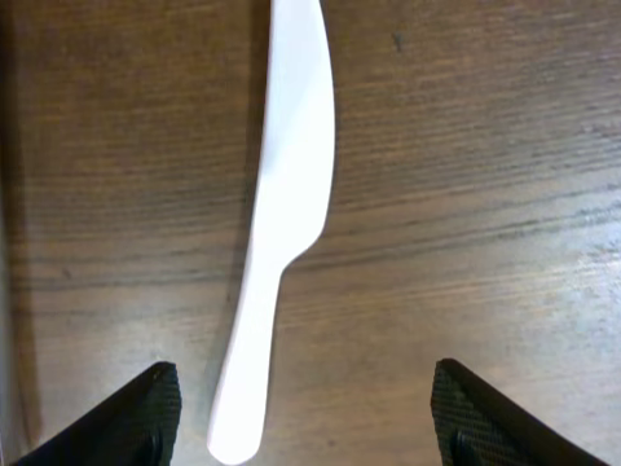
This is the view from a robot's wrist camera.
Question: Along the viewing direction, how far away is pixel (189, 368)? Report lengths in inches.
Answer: ~6.4 inches

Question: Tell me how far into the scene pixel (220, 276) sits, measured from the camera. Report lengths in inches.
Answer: ~5.7 inches

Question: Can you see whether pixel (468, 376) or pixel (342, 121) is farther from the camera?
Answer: pixel (342, 121)

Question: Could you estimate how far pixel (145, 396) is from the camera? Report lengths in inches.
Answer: ~3.0 inches

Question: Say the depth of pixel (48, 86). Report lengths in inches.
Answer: ~4.6 inches

